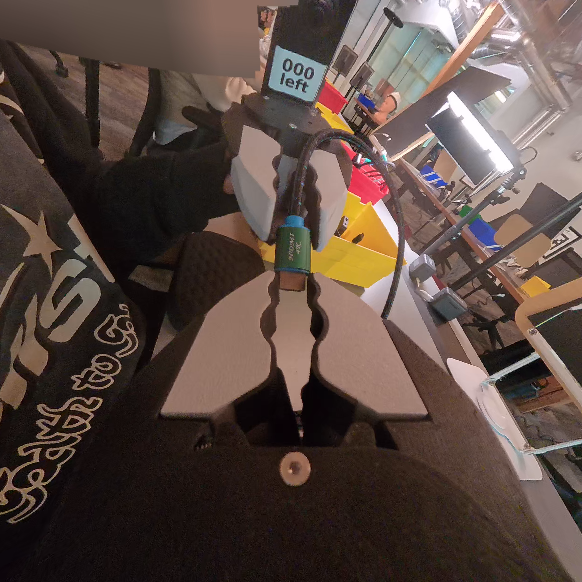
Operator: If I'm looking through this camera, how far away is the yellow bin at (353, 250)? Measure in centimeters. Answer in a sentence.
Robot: The range from the camera to the yellow bin at (353, 250) is 45.0 cm.
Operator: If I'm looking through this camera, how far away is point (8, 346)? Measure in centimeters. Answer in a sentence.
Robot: The range from the camera to point (8, 346) is 16.6 cm.
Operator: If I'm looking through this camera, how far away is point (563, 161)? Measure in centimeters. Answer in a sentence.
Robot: The range from the camera to point (563, 161) is 404.6 cm.
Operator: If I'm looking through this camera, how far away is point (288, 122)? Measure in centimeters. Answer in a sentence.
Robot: The range from the camera to point (288, 122) is 18.9 cm.
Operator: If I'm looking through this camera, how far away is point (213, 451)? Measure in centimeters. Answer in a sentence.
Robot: The range from the camera to point (213, 451) is 5.3 cm.
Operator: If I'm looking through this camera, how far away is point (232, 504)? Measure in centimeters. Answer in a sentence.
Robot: The range from the camera to point (232, 504) is 4.5 cm.
